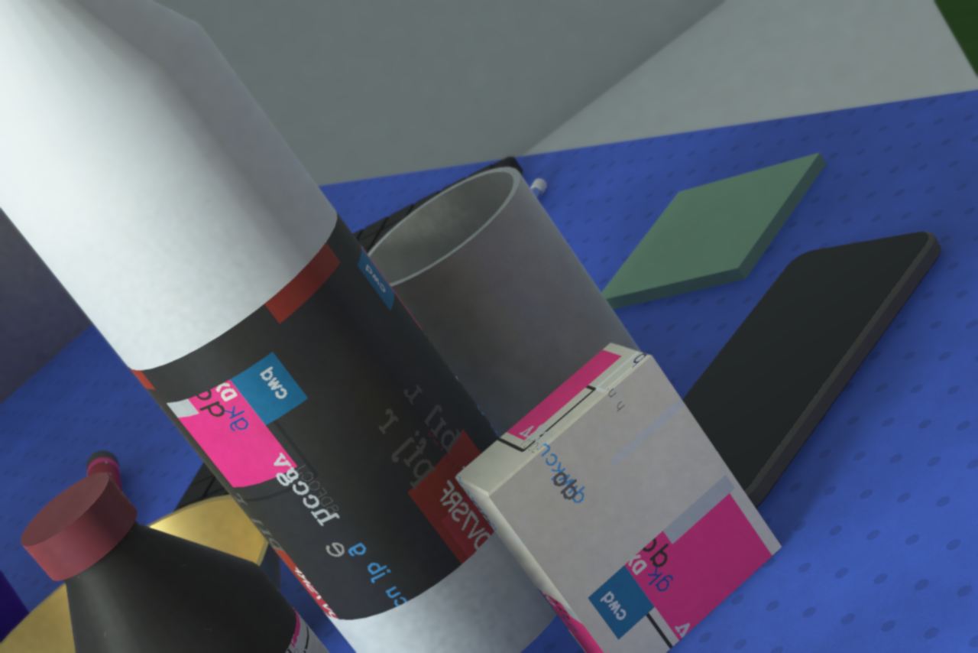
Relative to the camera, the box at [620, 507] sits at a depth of sixty-one centimetres.
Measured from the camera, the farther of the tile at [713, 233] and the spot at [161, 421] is the spot at [161, 421].
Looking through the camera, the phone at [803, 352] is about seventy-two centimetres away.
